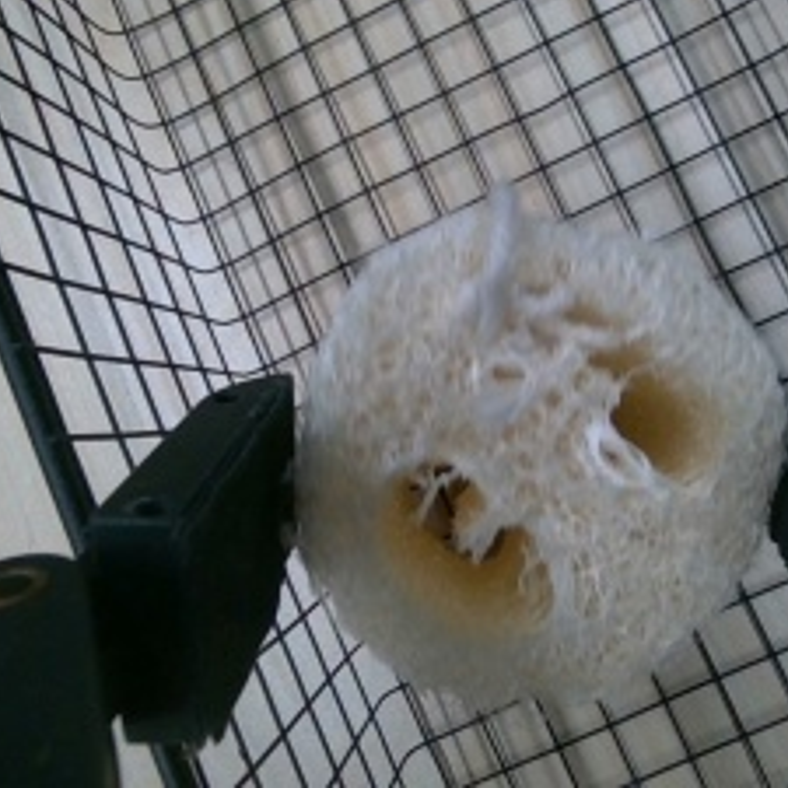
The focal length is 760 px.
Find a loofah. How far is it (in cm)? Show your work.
Pixel: (541, 446)
Edges: (449, 688), (617, 235)
Size in the image = sqrt((617 - 449)^2 + (688 - 235)^2) = 483 px
Physical size ≈ 5.0 cm
Depth = focal length * physical size / size in the image = 760 * 5.0 / 483 = 7.9 cm
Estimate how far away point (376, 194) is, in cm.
17.9
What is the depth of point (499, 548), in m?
0.08
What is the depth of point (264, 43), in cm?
18.4
